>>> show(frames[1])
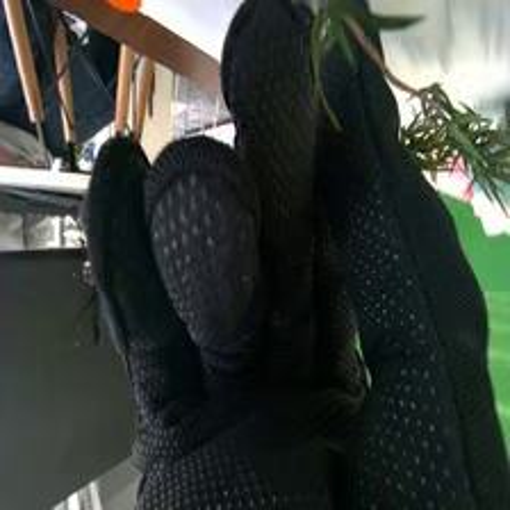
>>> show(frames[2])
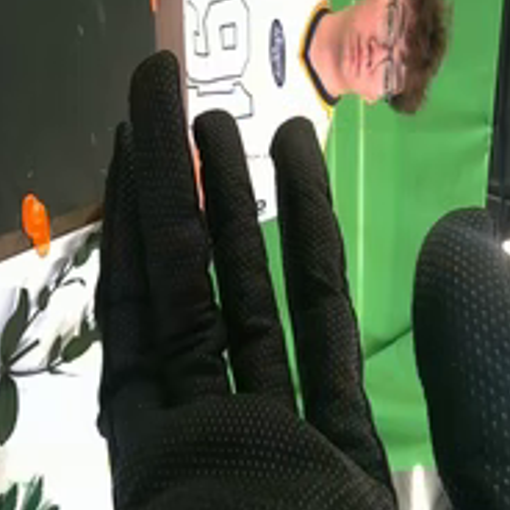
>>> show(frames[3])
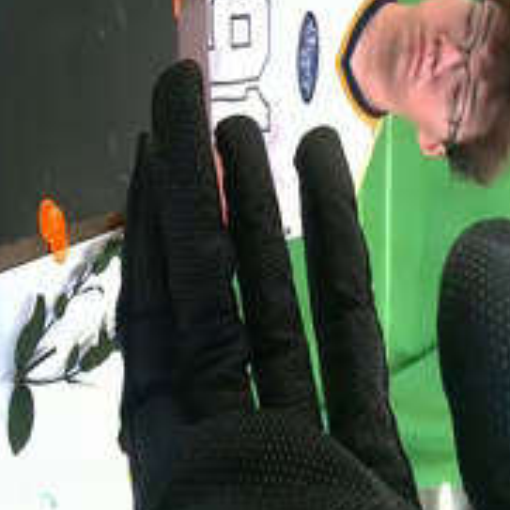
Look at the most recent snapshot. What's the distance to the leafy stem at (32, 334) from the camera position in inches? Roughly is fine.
6 inches
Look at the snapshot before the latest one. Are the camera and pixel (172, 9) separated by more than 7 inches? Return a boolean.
True
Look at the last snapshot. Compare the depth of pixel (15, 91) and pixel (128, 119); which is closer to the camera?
Pixel (15, 91)
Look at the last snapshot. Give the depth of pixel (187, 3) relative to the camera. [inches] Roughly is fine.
15 inches
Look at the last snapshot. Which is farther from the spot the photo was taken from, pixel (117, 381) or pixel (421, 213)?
Pixel (421, 213)
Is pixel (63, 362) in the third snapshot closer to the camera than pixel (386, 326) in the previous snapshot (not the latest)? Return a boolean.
True
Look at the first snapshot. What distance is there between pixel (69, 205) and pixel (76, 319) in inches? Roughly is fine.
7 inches
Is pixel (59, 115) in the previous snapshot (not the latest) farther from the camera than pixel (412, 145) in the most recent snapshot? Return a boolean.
False
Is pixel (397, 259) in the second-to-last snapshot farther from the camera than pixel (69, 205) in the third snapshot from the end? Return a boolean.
True
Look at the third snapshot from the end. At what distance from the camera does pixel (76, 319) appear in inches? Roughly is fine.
27 inches
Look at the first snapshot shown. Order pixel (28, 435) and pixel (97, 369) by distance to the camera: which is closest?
Pixel (28, 435)
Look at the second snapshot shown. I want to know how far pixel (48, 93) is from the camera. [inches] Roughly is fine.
7 inches
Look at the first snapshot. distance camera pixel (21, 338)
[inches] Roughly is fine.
24 inches
